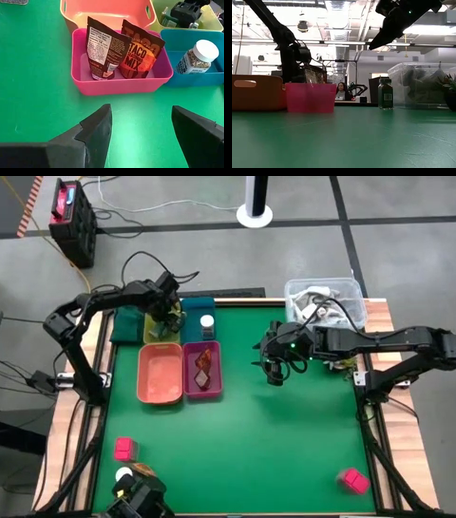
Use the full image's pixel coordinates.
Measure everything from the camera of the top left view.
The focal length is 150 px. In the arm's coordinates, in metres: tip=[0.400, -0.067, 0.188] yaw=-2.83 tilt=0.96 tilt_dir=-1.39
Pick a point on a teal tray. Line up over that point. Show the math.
Teal tray: pixel (211, 75)
Spot straight below the gripper: (115, 154)
Offset right in the picture ~ 0.186 m
Offset up in the picture ~ 0.149 m
Picture right, in the arm's axes = (cos(yaw), sin(yaw)) = (cos(-2.83), sin(-2.83)) = (-0.952, -0.307)
Picture up, in the arm's axes = (-sin(yaw), cos(yaw)) = (0.307, -0.952)
Move = offset right * picture right + offset up * picture up = 0.186 * (-0.952, -0.307) + 0.149 * (0.307, -0.952) = (-0.131, -0.199) m
Target = tip + move = (0.400, -0.067) + (-0.131, -0.199) = (0.269, -0.266) m
Distance to move = sqrt((-0.131)**2 + (-0.199)**2) = 0.238 m
Lined up already (within 0.02 m)? 0.238 >= 0.02, so no
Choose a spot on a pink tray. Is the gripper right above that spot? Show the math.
Pink tray: pixel (117, 84)
Spot straight below the gripper: (115, 154)
Offset right in the picture ~ -0.009 m
Offset up in the picture ~ 0.107 m
Picture right, in the arm's axes = (cos(yaw), sin(yaw)) = (cos(-2.83), sin(-2.83)) = (-0.952, -0.307)
Picture up, in the arm's axes = (-sin(yaw), cos(yaw)) = (0.307, -0.952)
Move = offset right * picture right + offset up * picture up = -0.009 * (-0.952, -0.307) + 0.107 * (0.307, -0.952) = (0.041, -0.099) m
Target = tip + move = (0.400, -0.067) + (0.041, -0.099) = (0.441, -0.166) m
Distance to move = sqrt(0.041**2 + (-0.099)**2) = 0.107 m
Lined up (within 0.02 m)? 0.107 >= 0.02, so no
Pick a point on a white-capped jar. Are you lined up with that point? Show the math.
White-capped jar: pixel (199, 56)
Spot straight below the gripper: (115, 154)
Offset right in the picture ~ 0.132 m
Offset up in the picture ~ 0.152 m
Picture right, in the arm's axes = (cos(yaw), sin(yaw)) = (cos(-2.83), sin(-2.83)) = (-0.952, -0.307)
Picture up, in the arm's axes = (-sin(yaw), cos(yaw)) = (0.307, -0.952)
Move = offset right * picture right + offset up * picture up = 0.132 * (-0.952, -0.307) + 0.152 * (0.307, -0.952) = (-0.079, -0.185) m
Target = tip + move = (0.400, -0.067) + (-0.079, -0.185) = (0.321, -0.252) m
Distance to move = sqrt((-0.079)**2 + (-0.185)**2) = 0.201 m
Lined up (within 0.02 m)? 0.201 >= 0.02, so no
